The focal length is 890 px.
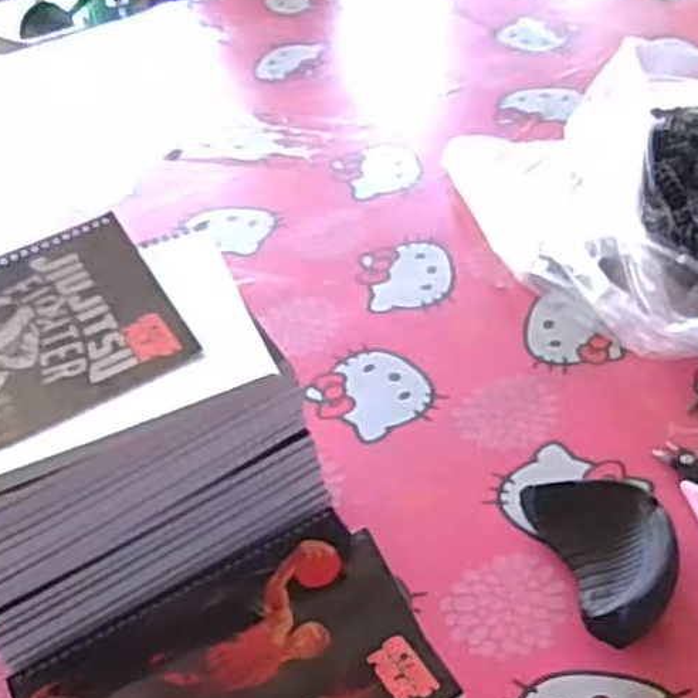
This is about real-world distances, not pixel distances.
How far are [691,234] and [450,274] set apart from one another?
17.8 centimetres

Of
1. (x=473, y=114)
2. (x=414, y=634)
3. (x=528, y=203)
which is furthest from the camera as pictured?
(x=473, y=114)

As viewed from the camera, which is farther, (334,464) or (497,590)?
(334,464)

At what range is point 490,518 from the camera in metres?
0.514

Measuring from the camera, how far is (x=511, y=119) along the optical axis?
0.837 metres

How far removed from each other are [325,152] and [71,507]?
475 millimetres

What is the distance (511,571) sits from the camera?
0.485 meters

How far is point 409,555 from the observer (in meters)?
0.503

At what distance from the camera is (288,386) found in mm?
495

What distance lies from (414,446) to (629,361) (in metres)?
0.158

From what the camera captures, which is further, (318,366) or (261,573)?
(318,366)

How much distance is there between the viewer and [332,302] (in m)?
0.680

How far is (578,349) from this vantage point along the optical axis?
60.2 centimetres

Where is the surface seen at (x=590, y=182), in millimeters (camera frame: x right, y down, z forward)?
(188, -127, 691)

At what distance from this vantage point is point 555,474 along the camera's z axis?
20.83 inches

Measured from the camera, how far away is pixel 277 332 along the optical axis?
66.1cm

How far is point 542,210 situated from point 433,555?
31.0 centimetres

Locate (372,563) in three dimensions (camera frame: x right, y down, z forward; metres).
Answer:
(0.013, 0.121, 0.490)

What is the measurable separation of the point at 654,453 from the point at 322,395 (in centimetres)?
22.4

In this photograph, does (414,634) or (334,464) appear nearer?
(414,634)

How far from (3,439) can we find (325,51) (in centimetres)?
65.7

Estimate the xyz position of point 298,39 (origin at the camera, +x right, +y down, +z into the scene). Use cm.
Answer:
(-5.1, -33.5, 103.4)

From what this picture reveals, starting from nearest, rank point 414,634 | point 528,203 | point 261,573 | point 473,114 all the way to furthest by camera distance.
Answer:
point 414,634 < point 261,573 < point 528,203 < point 473,114
